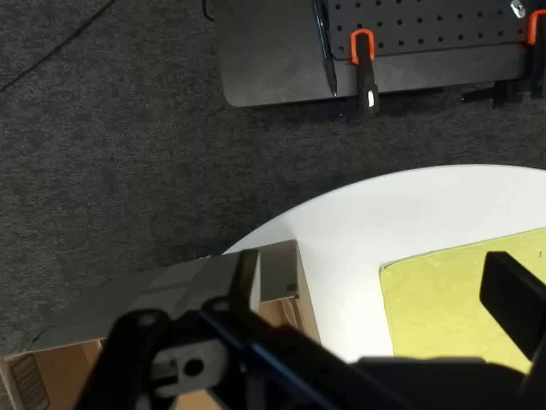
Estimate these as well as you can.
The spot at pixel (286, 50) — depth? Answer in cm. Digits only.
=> 56.3
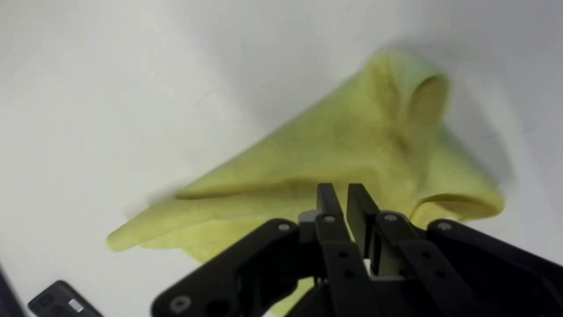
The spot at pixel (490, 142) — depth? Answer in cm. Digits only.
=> 26.6
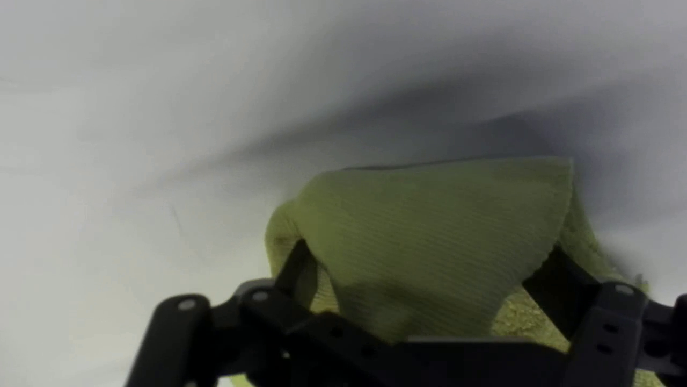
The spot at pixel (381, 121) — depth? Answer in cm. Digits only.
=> 15.6
